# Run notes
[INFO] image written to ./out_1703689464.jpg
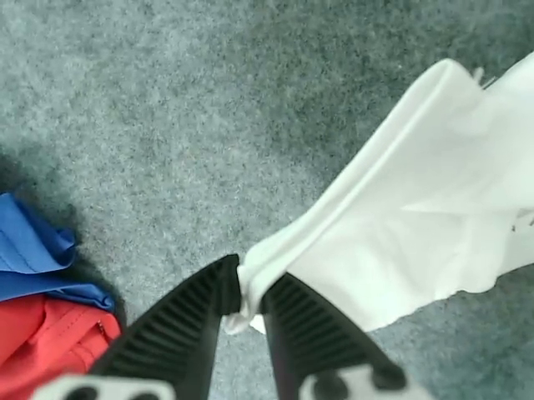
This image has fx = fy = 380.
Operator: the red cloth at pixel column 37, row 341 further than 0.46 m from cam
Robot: no
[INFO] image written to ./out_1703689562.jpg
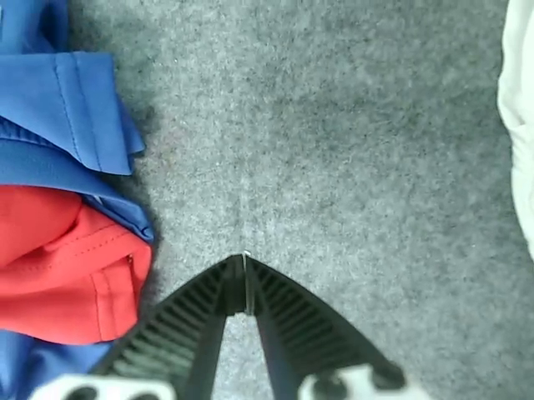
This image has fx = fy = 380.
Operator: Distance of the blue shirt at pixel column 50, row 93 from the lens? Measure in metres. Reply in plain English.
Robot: Relative to the camera, the blue shirt at pixel column 50, row 93 sits at a depth of 0.131 m.
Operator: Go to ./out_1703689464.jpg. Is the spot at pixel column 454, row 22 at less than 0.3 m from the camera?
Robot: yes
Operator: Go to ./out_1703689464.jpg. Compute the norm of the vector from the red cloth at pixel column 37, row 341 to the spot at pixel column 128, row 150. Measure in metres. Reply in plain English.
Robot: A straight line from the red cloth at pixel column 37, row 341 to the spot at pixel column 128, row 150 would be 0.113 m long.
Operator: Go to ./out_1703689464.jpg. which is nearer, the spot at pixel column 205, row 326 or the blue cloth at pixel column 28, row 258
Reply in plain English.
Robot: Between the spot at pixel column 205, row 326 and the blue cloth at pixel column 28, row 258, the one more in the foreground is the spot at pixel column 205, row 326.
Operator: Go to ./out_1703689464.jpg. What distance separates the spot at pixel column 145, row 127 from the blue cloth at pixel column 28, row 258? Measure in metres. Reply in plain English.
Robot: Taking depth into account, the spot at pixel column 145, row 127 and the blue cloth at pixel column 28, row 258 are 0.085 m apart.
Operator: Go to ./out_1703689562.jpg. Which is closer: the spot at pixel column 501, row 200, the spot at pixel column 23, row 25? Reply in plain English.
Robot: Of the spot at pixel column 23, row 25 and the spot at pixel column 501, row 200, the one nearer the lens is the spot at pixel column 23, row 25.
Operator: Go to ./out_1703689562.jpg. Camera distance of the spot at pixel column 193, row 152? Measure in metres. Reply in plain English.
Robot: The depth at the spot at pixel column 193, row 152 is 0.178 m.
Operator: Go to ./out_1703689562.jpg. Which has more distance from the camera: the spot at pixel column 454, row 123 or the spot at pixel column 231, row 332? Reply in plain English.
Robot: Comparing the spot at pixel column 231, row 332 with the spot at pixel column 454, row 123, the object at greater depth is the spot at pixel column 231, row 332.
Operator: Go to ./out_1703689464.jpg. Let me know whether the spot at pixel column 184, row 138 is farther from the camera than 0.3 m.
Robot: no
